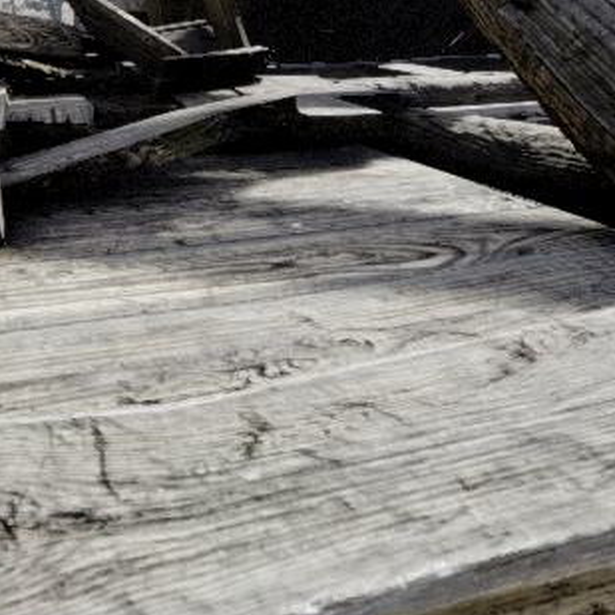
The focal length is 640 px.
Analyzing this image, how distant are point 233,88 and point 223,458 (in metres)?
2.97

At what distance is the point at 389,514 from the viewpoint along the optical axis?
0.73m

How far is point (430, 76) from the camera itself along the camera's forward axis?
5.61 metres

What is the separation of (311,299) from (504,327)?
37 cm

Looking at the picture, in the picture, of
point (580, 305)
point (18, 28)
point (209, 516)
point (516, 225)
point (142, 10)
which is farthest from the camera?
point (142, 10)

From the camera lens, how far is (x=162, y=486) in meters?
0.76

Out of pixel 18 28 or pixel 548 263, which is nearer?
pixel 548 263

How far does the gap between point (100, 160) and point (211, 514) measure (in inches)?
65.7

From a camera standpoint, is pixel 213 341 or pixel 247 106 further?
pixel 247 106

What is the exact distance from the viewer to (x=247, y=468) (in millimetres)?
796

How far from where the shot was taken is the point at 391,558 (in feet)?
2.23

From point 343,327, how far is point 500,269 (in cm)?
47

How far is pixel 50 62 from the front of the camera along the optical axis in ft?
13.5

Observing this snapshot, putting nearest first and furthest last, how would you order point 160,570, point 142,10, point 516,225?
1. point 160,570
2. point 516,225
3. point 142,10

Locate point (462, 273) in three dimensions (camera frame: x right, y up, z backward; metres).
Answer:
(0.34, 0.09, -1.53)

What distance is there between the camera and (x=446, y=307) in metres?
1.36

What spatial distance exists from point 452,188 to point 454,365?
56.8 inches

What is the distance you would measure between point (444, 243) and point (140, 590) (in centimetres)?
134

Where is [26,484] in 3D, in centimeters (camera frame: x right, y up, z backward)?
(-33, -20, -73)

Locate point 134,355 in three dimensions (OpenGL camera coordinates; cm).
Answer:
(-32, -8, -114)

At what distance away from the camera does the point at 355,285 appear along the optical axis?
148 cm

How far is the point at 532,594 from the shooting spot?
73 cm

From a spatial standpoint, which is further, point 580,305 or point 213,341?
point 580,305
